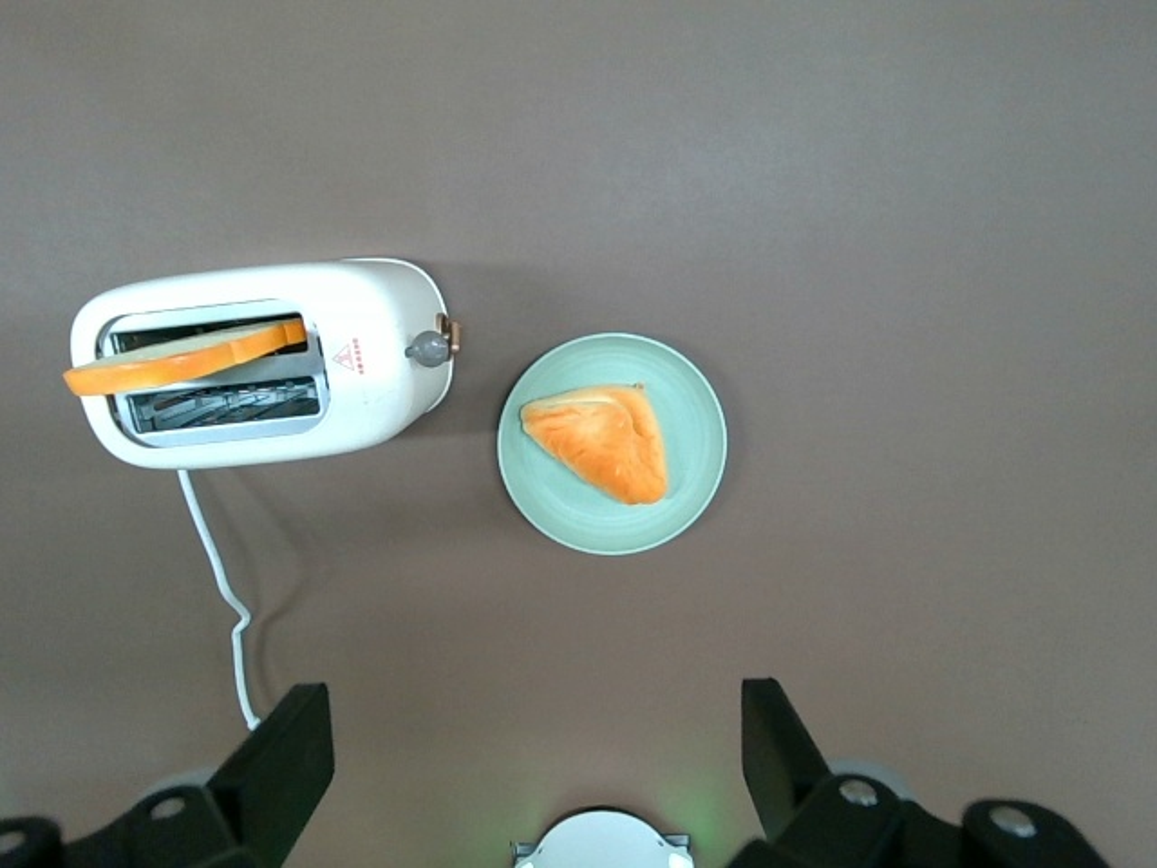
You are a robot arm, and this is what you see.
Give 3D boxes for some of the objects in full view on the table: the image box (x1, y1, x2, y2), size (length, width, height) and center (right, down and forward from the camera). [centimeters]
- light green plate: [497, 333, 727, 555]; [19.7, 19.5, 1.7]; [3.0, 1.0, 62.2] cm

